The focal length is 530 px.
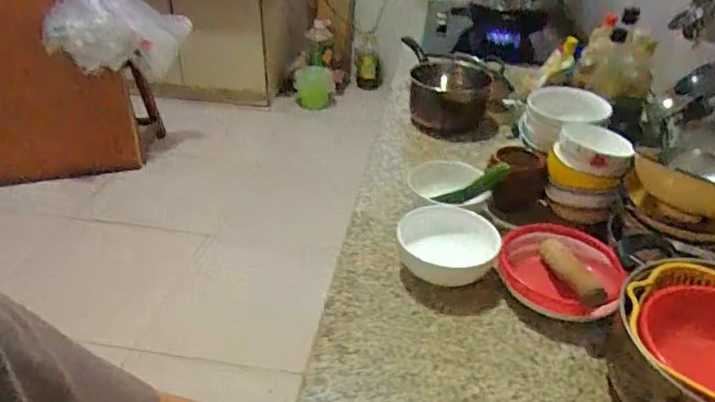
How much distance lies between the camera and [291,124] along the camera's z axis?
2.531m

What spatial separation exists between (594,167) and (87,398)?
765mm

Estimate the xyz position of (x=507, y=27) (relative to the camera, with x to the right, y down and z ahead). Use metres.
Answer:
(0.437, -0.505, 1.551)

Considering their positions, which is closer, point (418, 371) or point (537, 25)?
point (418, 371)

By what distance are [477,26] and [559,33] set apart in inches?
10.95

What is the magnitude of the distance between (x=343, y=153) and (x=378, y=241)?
1.154 metres

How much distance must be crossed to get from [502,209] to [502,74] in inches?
18.20

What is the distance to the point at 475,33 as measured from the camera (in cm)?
171.7

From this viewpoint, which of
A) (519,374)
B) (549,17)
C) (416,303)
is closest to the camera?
(519,374)

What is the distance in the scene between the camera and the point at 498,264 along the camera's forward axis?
77.9cm

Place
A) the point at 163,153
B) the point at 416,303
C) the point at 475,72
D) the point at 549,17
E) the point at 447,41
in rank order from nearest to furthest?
the point at 416,303, the point at 475,72, the point at 549,17, the point at 447,41, the point at 163,153

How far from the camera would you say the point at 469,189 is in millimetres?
923

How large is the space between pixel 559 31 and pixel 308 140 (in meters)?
1.077

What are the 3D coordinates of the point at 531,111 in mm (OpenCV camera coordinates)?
(317, -164, 968)

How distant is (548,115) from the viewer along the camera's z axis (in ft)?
3.123

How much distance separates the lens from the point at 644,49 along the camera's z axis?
1.008 meters

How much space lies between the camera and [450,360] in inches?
27.34

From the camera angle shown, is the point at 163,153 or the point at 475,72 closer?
the point at 475,72

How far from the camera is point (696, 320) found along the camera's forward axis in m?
0.680

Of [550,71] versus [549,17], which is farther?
[549,17]

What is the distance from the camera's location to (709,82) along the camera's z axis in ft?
2.828

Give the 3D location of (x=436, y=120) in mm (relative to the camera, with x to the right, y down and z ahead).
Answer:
(191, -194, 1277)

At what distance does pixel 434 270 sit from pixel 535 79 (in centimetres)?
74.2
